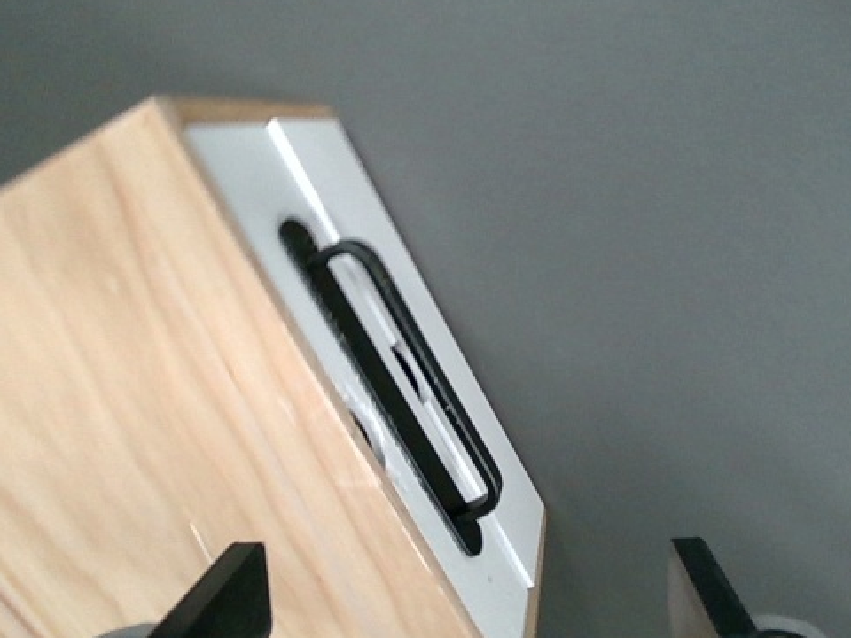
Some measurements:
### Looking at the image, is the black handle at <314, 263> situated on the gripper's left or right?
Left.

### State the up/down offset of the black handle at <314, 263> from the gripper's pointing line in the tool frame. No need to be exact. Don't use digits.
Up by eight centimetres.

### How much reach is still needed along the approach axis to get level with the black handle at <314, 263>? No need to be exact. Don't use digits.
Eighteen centimetres.

